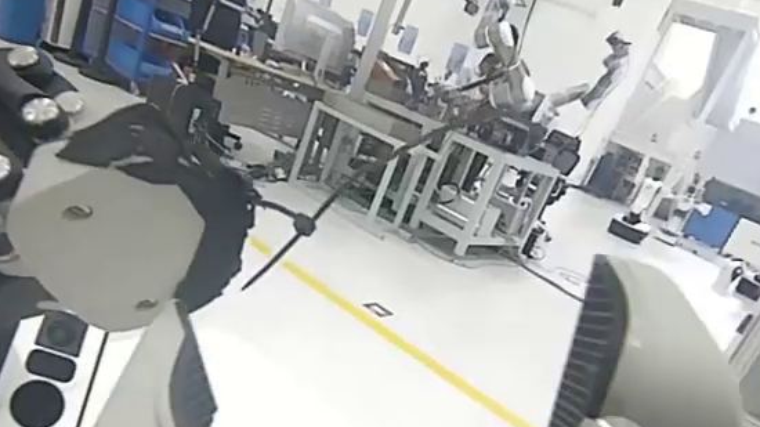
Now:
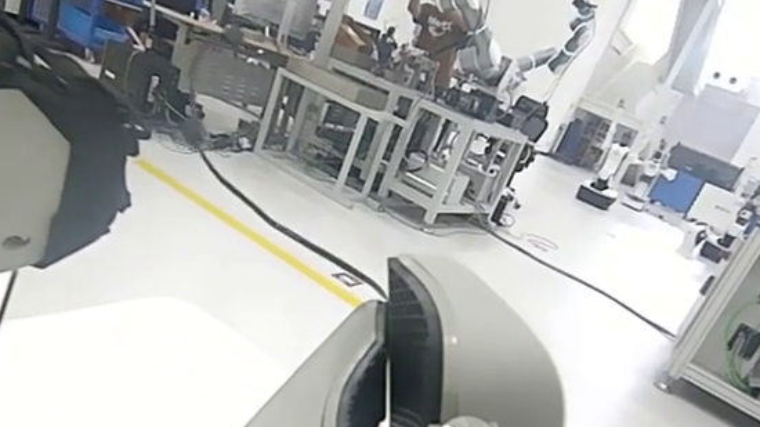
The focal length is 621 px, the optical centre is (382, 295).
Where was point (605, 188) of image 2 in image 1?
[638, 222]
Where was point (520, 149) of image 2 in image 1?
[551, 183]
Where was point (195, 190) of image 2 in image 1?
hidden
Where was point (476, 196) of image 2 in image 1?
[506, 229]
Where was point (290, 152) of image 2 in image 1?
[324, 183]
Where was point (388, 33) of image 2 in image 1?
[422, 68]
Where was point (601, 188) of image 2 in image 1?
[633, 222]
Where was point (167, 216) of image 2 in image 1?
hidden
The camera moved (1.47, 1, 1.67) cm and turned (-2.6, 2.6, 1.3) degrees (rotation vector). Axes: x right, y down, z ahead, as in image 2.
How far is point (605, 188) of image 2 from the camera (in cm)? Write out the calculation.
Same point in image 1: (638, 222)
Lens distortion: small
Without the rotation = (638, 222) rotated by (2.6, -2.6, -1.3) degrees = (605, 189)
Disparity in y = 189 - 188 = 1 px, too small to triangulate
Estimated depth ≈ 674.7 cm
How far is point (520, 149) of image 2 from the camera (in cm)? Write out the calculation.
Same point in image 1: (551, 183)
Lens distortion: small
Without the rotation = (551, 183) rotated by (2.6, -2.6, -1.3) degrees = (520, 152)
Disparity in y = 152 - 149 = 3 px, too small to triangulate
Estimated depth ≈ 496.7 cm
